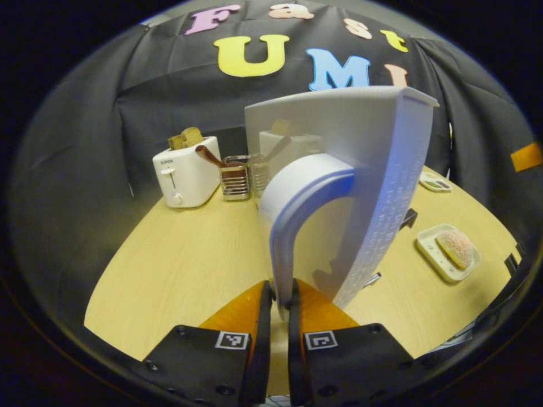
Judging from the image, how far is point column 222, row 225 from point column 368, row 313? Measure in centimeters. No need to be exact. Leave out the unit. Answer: 33
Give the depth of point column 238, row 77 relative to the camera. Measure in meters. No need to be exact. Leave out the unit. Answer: 0.60
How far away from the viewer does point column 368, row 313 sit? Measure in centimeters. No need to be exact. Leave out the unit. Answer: 18
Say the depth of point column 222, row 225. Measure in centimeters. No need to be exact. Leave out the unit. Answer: 38
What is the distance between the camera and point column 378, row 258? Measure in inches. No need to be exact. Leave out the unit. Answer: 4
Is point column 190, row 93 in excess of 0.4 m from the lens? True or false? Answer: true
